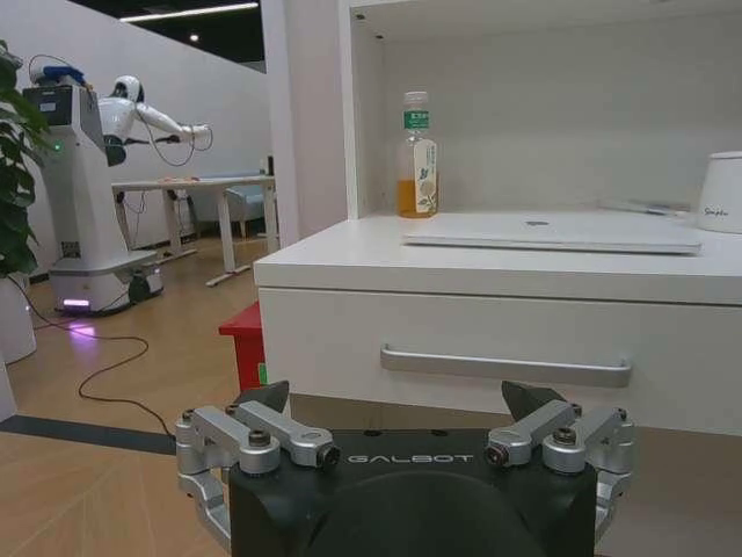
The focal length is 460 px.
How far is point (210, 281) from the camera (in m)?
3.05
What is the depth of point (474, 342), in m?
0.41
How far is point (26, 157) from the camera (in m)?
2.80
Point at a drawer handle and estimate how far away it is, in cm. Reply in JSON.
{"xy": [395, 360], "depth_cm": 40.6}
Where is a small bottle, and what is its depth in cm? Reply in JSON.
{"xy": [415, 156], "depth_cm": 69.0}
